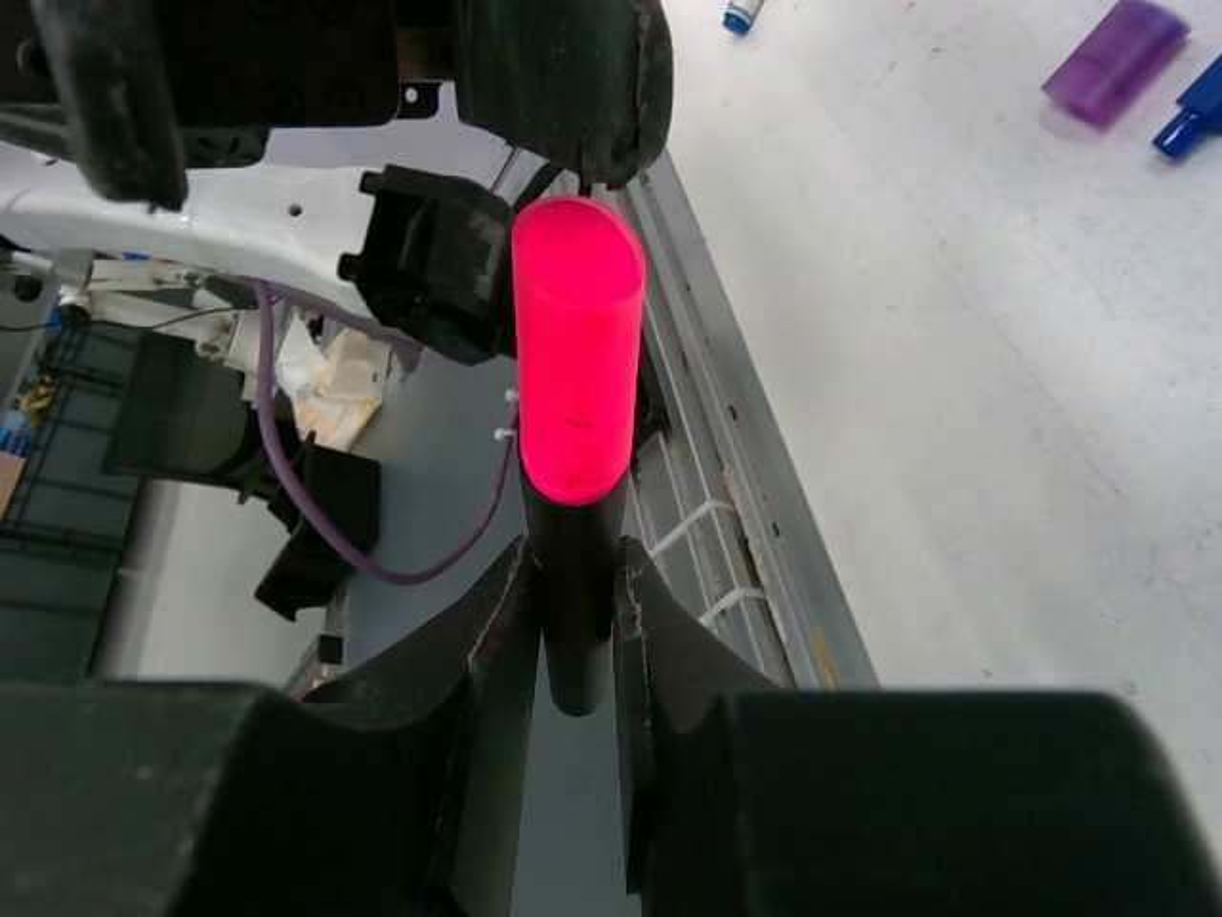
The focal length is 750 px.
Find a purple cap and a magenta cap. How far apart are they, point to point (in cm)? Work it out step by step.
Purple cap: at (1138, 37), depth ≈ 21.9 cm
Magenta cap: at (579, 258), depth ≈ 9.0 cm
Offset across the image ≈ 18.9 cm
Depth offset = 21.9 - 9.0 = 12.9 cm
Distance = √(offset across the image² + depth offset²) = √(18.9² + 12.9²) = 22.9 cm
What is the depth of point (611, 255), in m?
0.09
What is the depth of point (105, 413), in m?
2.42
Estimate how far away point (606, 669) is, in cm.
14.3
